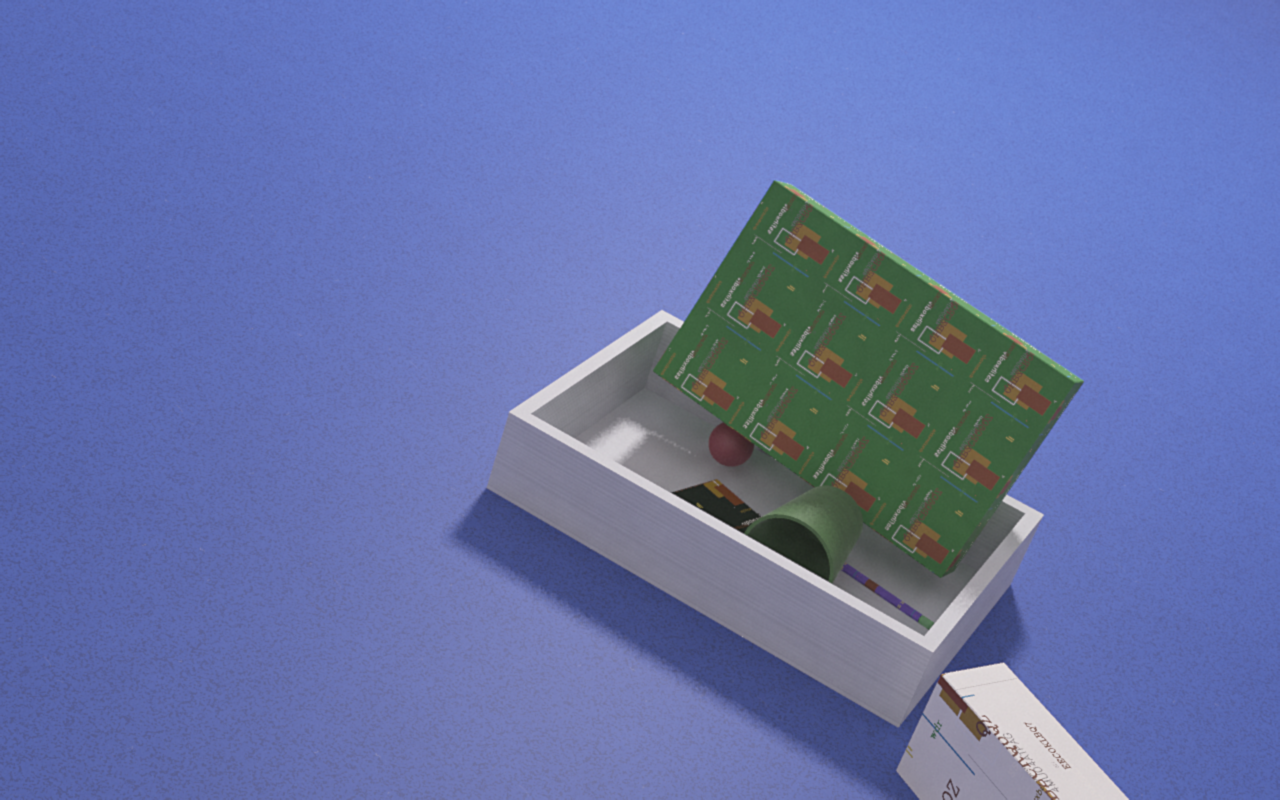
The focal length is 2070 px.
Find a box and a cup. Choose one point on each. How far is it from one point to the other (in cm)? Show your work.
Box: pixel (866, 377), depth: about 170.4 cm
Cup: pixel (822, 518), depth: about 162.5 cm
Offset in the image plane: about 11.9 cm
Depth offset = 170.4 - 162.5 = 7.9 cm
Distance = sqrt(offset in the image plane^2 + depth offset^2) = sqrt(11.9^2 + 7.9^2) = 14.3 cm
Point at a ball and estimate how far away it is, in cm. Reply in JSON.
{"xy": [729, 446], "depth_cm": 177.1}
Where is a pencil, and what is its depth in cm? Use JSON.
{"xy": [887, 596], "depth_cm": 168.8}
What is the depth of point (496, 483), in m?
1.665
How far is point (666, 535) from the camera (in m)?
1.602
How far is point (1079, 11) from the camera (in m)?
3.187
